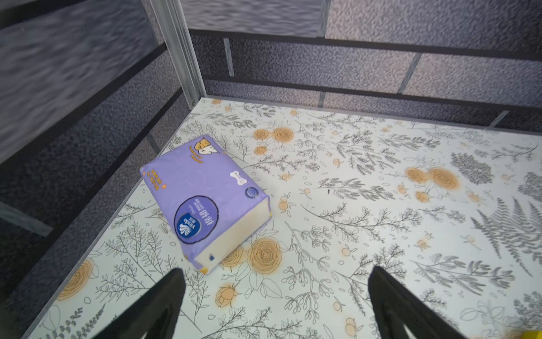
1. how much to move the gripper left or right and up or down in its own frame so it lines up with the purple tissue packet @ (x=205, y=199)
left 2.8in and down 1.1in
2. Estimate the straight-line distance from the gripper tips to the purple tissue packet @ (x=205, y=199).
5.0in
